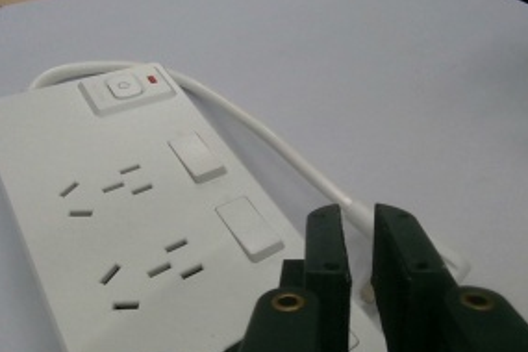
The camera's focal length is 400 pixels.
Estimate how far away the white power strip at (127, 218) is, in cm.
14.4
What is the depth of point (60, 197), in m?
0.152
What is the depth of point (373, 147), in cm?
23.3
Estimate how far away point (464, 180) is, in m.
0.226
